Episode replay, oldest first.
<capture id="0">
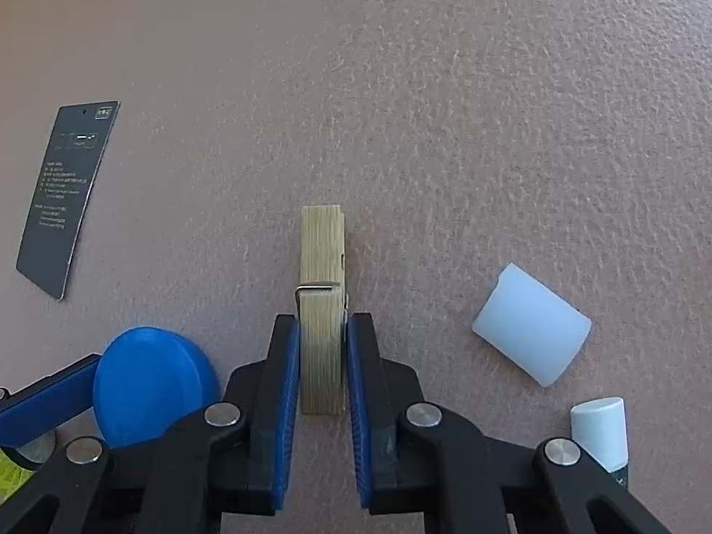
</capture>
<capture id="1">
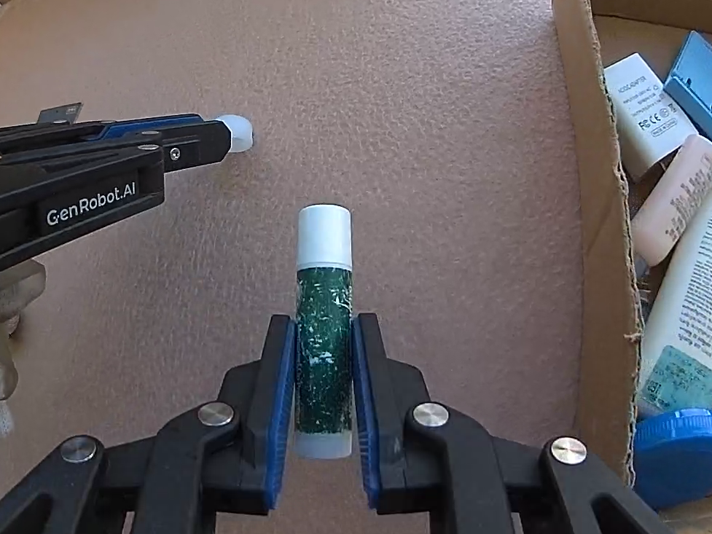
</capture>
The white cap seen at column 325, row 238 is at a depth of 12 centimeters.
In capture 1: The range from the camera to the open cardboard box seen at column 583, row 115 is 16 centimeters.
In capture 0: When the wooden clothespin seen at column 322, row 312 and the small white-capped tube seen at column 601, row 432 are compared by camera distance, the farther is the wooden clothespin.
